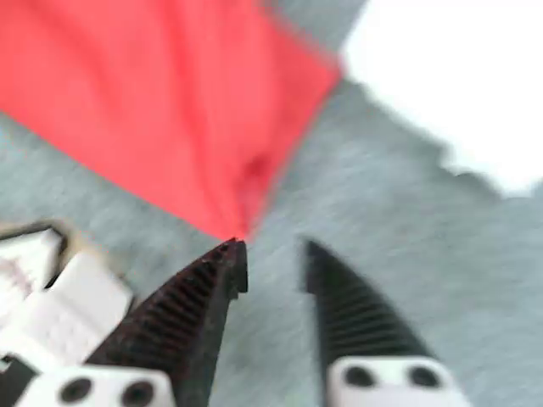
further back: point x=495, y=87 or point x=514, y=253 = Point x=514, y=253
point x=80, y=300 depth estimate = 197 mm
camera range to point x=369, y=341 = 86 mm
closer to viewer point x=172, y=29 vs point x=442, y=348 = Point x=172, y=29
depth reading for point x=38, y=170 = 216 mm
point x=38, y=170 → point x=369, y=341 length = 204 mm
